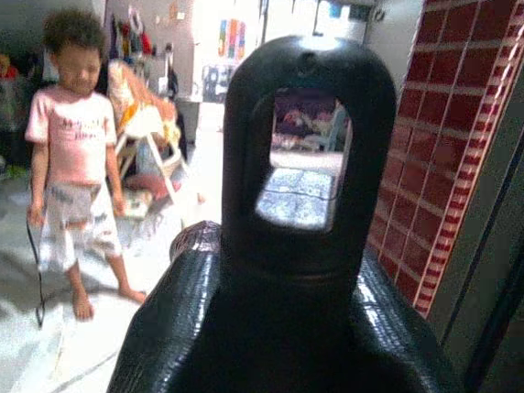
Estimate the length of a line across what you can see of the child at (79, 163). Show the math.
Real size ≈ 29.6 cm
Edges: (32, 171), (116, 158)
Apparent size = √((116 - 32)² + (171 - 158)²) = 85 px
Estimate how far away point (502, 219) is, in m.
0.460
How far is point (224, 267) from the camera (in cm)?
6.1
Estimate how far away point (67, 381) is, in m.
1.099
